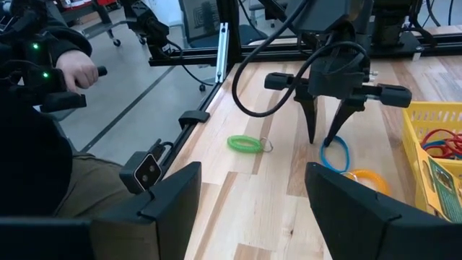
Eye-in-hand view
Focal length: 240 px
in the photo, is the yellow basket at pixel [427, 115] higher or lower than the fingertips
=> higher
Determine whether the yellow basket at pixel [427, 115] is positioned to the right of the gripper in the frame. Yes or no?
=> yes
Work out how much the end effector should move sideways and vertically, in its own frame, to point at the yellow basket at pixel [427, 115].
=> 252 mm right, 35 mm down
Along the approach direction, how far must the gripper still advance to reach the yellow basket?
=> 203 mm
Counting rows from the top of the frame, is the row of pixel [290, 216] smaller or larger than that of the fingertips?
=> larger
